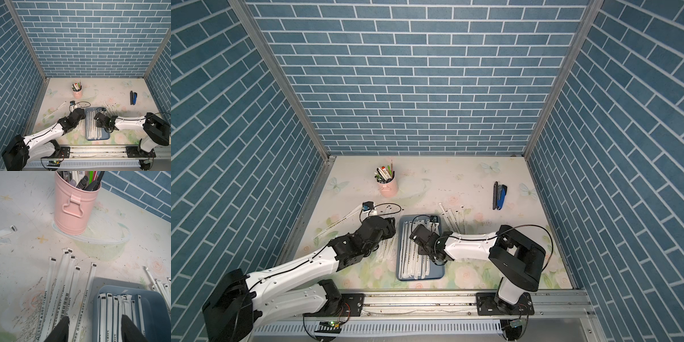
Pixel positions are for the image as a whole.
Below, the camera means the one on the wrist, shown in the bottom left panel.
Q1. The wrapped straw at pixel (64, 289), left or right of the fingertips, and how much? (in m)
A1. 0.063 metres left

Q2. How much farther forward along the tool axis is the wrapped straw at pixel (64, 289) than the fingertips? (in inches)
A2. 3.7 inches

